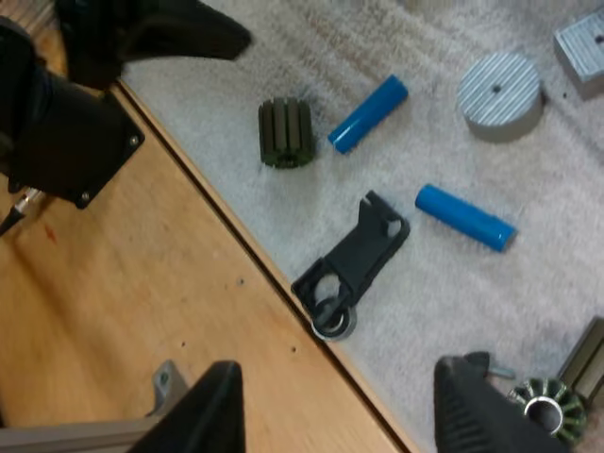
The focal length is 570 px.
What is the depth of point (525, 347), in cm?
34.7
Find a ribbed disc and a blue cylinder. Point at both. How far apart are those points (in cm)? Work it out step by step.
Ribbed disc: pixel (500, 99), depth: about 36.0 cm
Blue cylinder: pixel (462, 216), depth: about 36.7 cm
Gap in the image plane: about 7.6 cm
Depth gap = 36.7 - 36.0 = 0.7 cm
Straight-line distance = sqrt(gap in the image plane^2 + depth gap^2) = sqrt(7.6^2 + 0.7^2) = 7.6 cm
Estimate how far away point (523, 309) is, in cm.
35.3
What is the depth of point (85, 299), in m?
0.515
